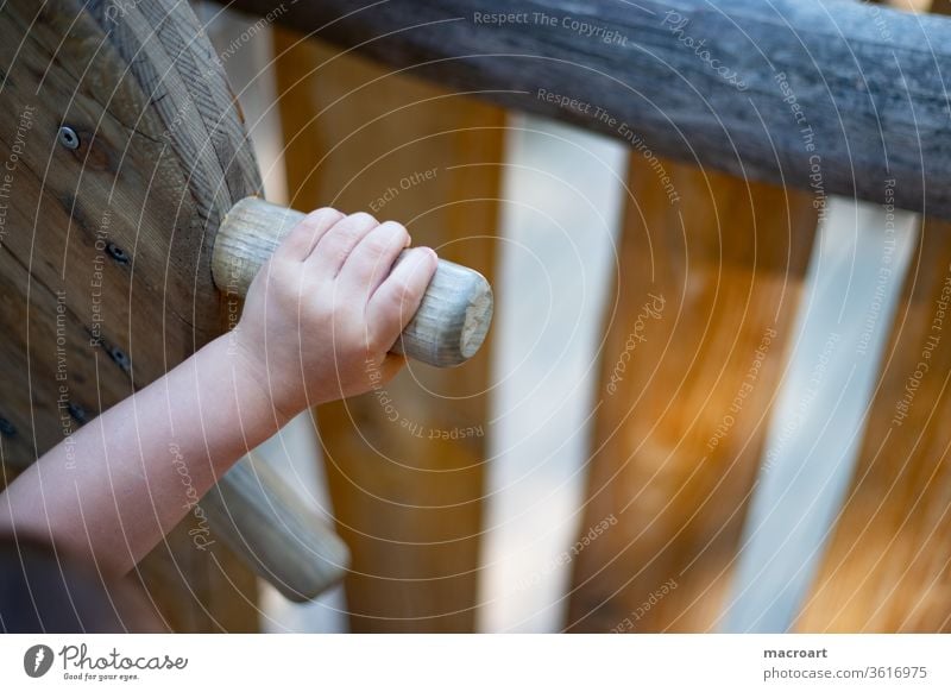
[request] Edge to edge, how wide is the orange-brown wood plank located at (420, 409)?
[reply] 12.9 centimetres.
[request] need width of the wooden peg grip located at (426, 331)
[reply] 3.6 centimetres.
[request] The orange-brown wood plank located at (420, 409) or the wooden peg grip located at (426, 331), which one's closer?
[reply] The wooden peg grip.
